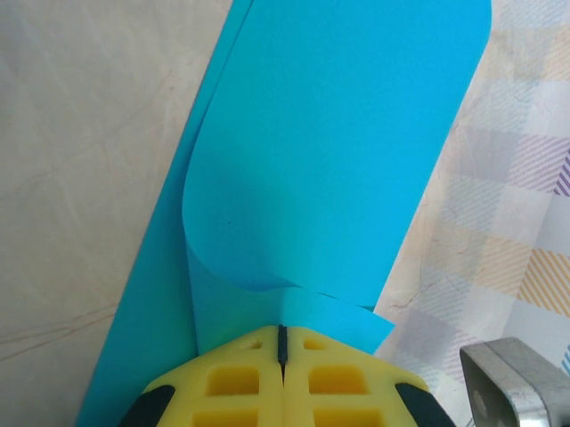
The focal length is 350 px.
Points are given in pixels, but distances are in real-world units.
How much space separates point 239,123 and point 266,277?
0.121 ft

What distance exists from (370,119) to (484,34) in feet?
0.227

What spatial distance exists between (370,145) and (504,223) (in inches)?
9.87

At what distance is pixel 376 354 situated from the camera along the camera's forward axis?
0.154m

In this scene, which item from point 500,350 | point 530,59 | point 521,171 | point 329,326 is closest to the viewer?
point 329,326

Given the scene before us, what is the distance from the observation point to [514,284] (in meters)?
0.451

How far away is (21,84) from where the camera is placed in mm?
42

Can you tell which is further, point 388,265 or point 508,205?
point 508,205

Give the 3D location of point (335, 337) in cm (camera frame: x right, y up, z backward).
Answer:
(1.8, -4.1, -11.6)

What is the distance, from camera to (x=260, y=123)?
2.72 inches

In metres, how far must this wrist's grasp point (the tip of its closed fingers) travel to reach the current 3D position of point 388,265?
0.053

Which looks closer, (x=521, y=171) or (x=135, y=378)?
(x=135, y=378)

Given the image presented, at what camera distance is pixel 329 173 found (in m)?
0.089

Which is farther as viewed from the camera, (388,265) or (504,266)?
(504,266)

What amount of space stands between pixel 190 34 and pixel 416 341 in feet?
0.636

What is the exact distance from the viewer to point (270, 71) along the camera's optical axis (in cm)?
6.7

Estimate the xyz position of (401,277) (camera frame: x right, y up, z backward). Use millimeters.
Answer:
(52, -27, -150)

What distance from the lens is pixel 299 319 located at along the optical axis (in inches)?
3.84

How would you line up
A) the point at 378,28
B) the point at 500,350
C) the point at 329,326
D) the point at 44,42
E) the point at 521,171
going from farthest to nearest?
the point at 521,171 → the point at 500,350 → the point at 329,326 → the point at 378,28 → the point at 44,42

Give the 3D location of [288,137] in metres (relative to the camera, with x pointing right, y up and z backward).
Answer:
(0.002, 0.017, -0.075)

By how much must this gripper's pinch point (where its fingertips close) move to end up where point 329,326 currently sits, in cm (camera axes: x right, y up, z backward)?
(1.5, 0.0, -1.8)

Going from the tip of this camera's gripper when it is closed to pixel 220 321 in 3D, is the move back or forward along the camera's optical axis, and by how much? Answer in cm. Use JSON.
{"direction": "back", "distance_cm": 1.7}

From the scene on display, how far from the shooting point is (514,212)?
0.308 m

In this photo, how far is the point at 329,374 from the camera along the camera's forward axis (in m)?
0.071

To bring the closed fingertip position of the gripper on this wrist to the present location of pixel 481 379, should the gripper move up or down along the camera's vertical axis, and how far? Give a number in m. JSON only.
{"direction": "down", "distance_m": 0.027}

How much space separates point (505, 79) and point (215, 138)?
18.4cm

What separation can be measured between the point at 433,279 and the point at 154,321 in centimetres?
16.1
